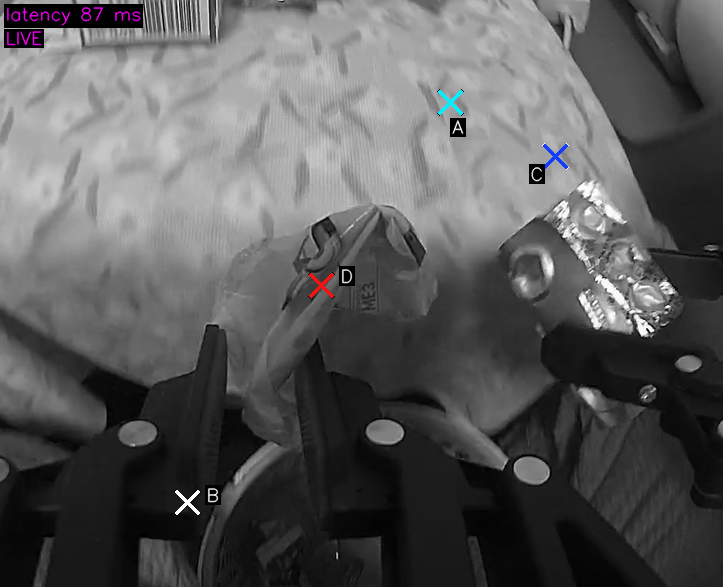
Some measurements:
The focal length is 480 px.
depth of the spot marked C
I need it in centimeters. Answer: 22.6 centimetres
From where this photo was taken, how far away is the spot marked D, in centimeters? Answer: 11.0 centimetres
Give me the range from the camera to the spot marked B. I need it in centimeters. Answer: 6.4 centimetres
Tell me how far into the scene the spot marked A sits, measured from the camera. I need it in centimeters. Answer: 22.9 centimetres
